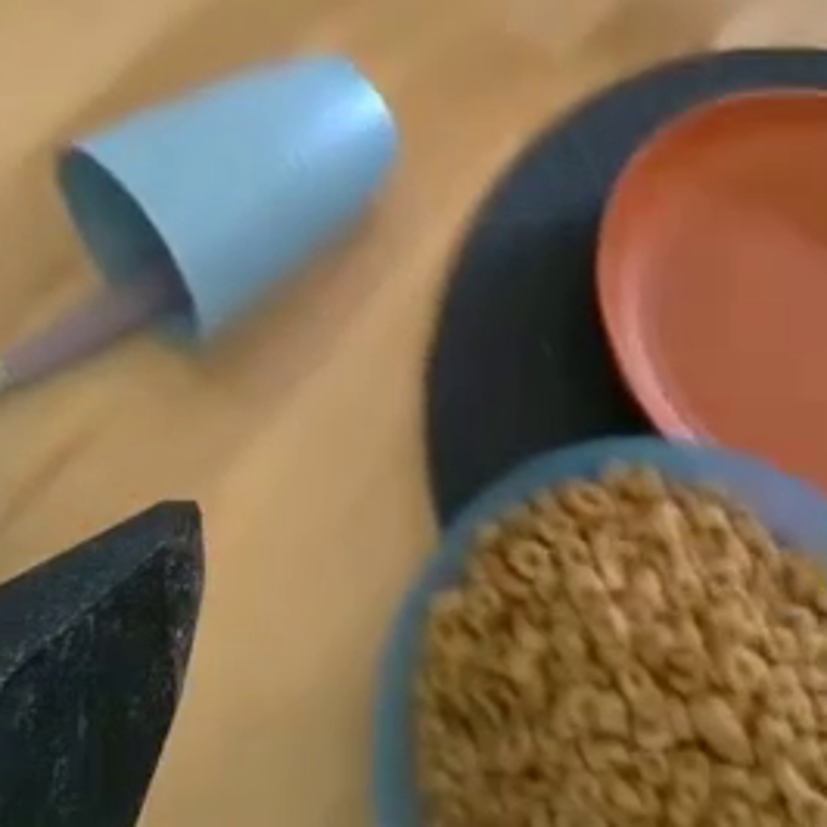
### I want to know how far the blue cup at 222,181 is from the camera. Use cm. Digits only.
32.0

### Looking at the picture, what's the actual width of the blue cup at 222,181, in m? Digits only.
0.067

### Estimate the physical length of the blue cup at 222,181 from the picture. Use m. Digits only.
0.120

